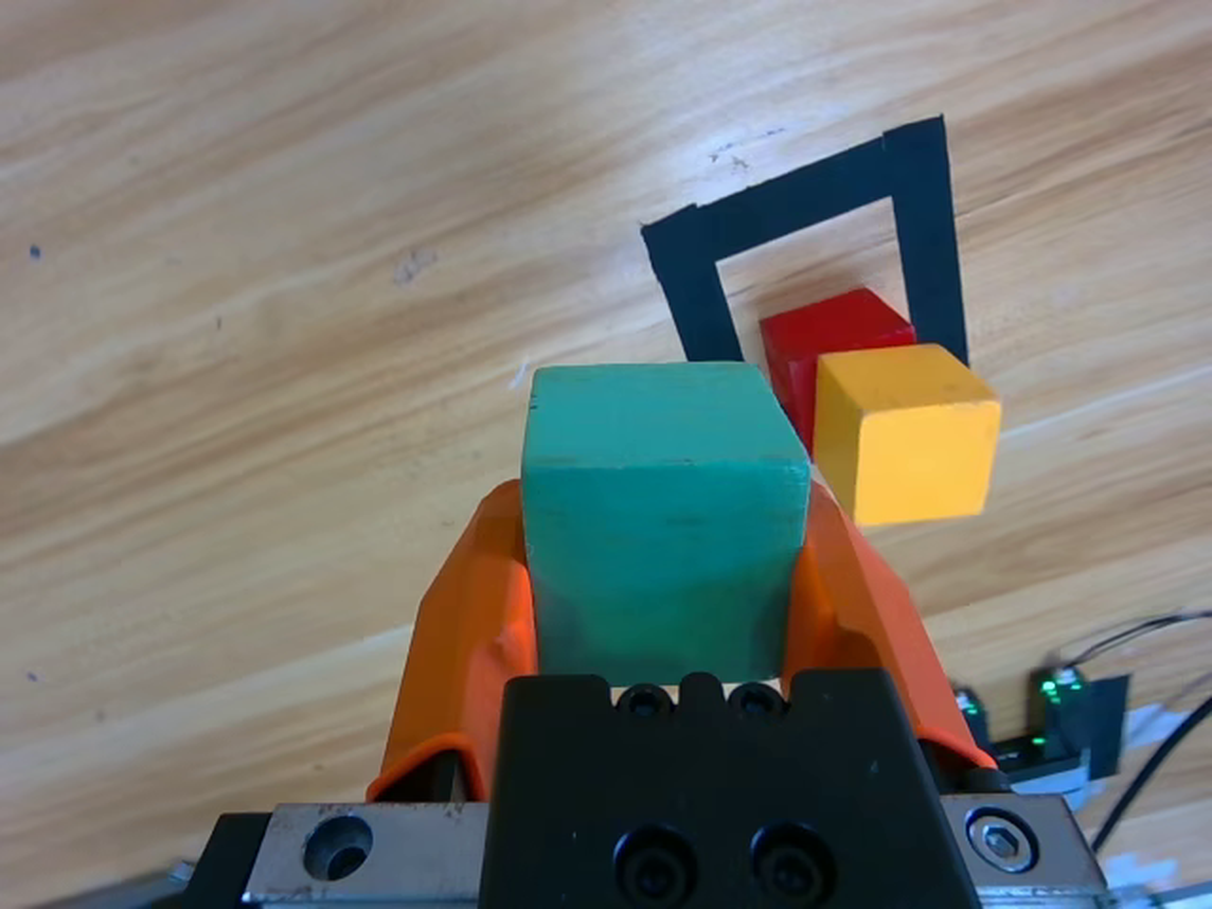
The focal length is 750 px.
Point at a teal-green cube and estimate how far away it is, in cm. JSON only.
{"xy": [663, 472], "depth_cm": 10.6}
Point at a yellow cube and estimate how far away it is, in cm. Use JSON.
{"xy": [906, 417], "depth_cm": 20.0}
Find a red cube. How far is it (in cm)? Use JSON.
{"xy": [856, 320], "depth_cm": 24.6}
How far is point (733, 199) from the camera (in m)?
0.247
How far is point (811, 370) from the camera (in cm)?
23.6
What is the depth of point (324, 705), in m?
0.357
